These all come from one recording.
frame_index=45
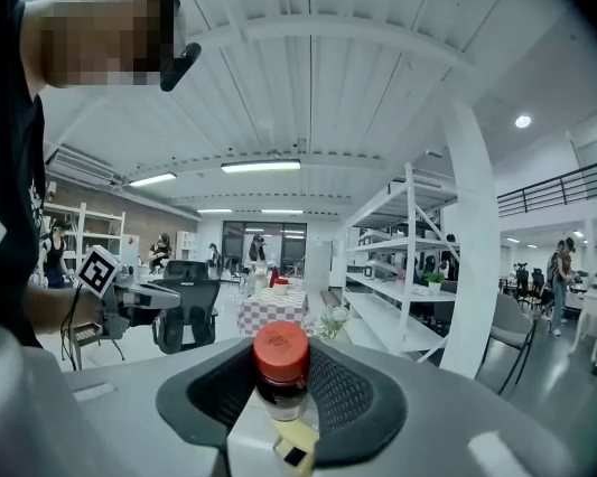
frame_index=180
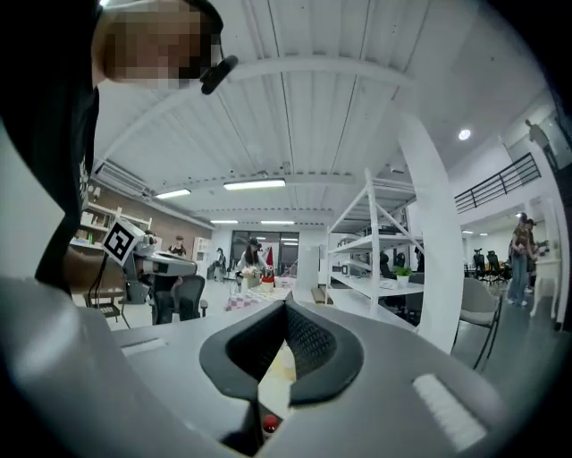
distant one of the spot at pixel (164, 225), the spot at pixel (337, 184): The spot at pixel (164, 225)
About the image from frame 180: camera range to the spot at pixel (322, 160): 7.1 feet
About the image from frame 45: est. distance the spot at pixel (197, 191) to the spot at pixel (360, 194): 13.9 feet
